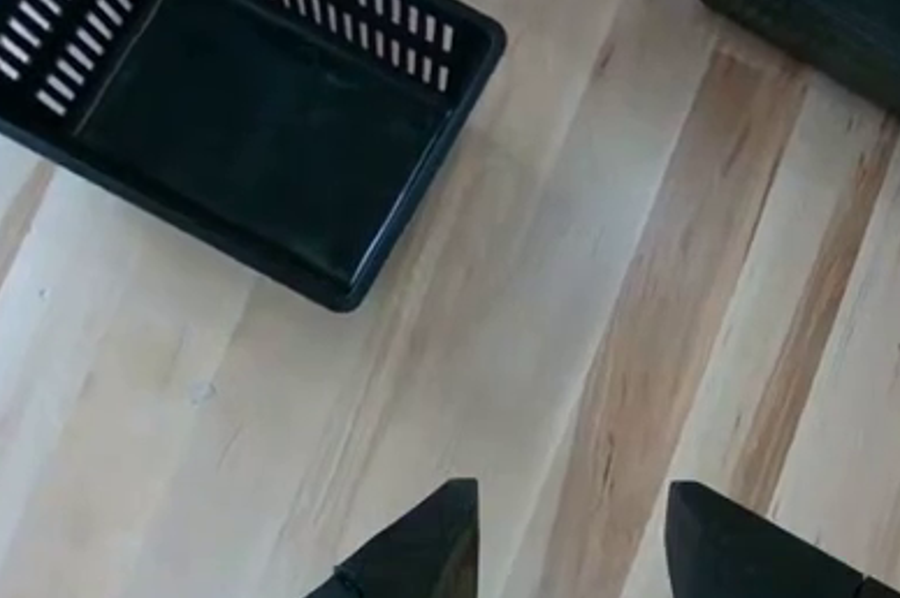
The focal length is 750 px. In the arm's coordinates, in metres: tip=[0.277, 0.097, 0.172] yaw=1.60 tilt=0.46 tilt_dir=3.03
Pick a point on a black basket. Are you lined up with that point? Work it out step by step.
Black basket: pixel (251, 91)
Where the gripper would land: (512, 487)
Offset right in the image ≈ -0.105 m
Offset up in the image ≈ 0.159 m
Image right, in the arm's axes = (cos(yaw), sin(yaw)) = (cos(1.60), sin(1.60)) = (-0.029, 1.000)
Image up, in the arm's axes = (-sin(yaw), cos(yaw)) = (-1.000, -0.029)
Move = offset right * image right + offset up * image up = -0.105 * (-0.029, 1.000) + 0.159 * (-1.000, -0.029) = (-0.156, -0.110) m
Target = tip + move = (0.277, 0.097) + (-0.156, -0.110) = (0.121, -0.013) m
Distance to move = sqrt((-0.156)^2 + (-0.110)^2) = 0.191 m
Lined up (within 0.02 m)? 0.191 >= 0.02, so no
